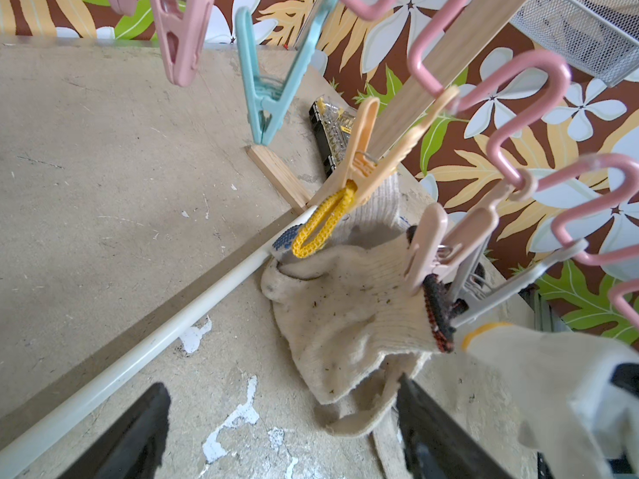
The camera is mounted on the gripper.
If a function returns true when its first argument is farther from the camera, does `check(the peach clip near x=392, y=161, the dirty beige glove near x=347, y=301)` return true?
No.
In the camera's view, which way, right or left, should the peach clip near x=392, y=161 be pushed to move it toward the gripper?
Left.
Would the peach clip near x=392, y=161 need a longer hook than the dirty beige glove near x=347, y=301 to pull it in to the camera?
No.
